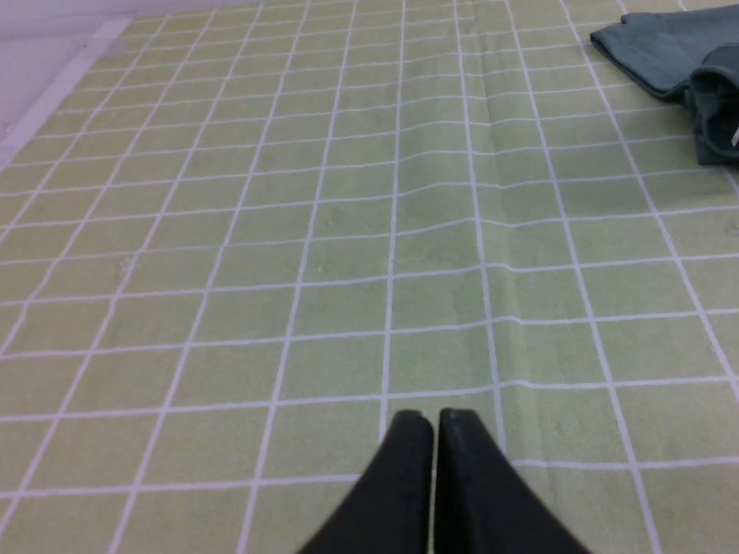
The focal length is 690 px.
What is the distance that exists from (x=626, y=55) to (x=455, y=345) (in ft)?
1.023

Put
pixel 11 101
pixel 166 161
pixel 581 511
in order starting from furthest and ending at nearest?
pixel 11 101, pixel 166 161, pixel 581 511

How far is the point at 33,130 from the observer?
55.0 cm

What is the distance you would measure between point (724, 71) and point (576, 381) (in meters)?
0.188

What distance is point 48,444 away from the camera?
11.91 inches

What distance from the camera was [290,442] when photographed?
11.16 inches

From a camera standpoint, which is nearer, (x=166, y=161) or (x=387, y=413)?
(x=387, y=413)

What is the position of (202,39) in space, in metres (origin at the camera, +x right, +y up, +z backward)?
(-0.152, 0.218, -0.657)

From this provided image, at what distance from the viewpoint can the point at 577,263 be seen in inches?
13.41

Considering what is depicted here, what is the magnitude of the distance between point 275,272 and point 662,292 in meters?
0.194

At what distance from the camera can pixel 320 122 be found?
499 millimetres

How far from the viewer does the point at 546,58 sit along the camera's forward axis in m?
0.529

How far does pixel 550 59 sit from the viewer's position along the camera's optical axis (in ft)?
1.725

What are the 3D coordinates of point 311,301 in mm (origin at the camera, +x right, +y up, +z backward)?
(-29, -12, -350)

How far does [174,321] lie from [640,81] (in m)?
0.346

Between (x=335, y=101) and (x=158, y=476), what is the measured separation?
324mm

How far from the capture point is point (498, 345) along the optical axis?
1.004 ft

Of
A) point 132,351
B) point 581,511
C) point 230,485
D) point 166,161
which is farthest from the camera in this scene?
point 166,161

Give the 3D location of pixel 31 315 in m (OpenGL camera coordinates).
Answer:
(-0.173, -0.020, -0.373)

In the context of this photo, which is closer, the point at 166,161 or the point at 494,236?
the point at 494,236

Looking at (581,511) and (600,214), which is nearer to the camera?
(581,511)

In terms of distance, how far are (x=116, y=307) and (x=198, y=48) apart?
35.1 centimetres

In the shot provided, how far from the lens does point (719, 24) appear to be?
1.703 feet
